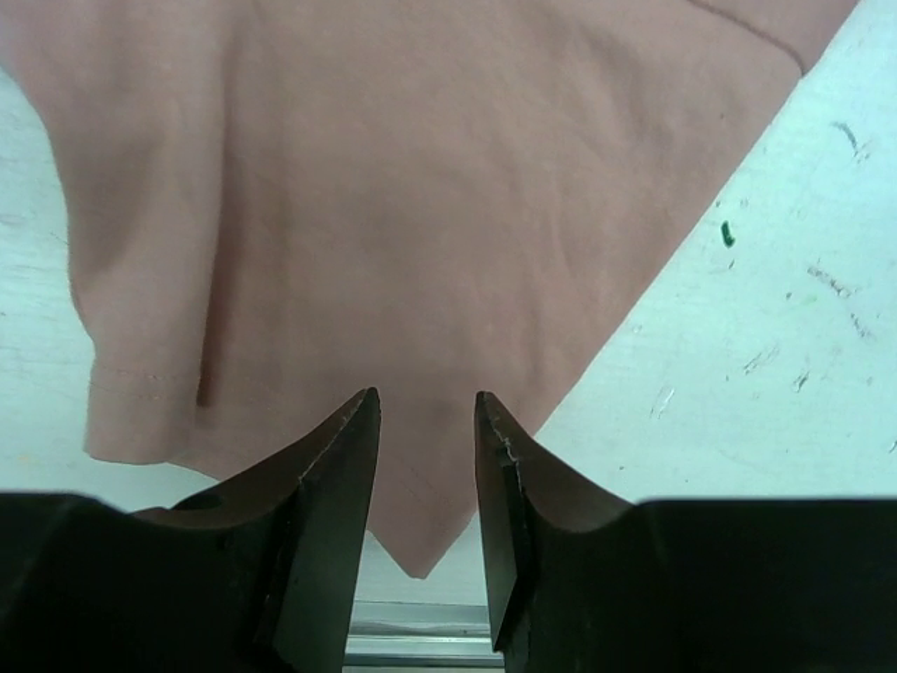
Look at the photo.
> How far are the pincers' tips from the cloth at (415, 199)? A rough figure will do.
approx. 61 millimeters
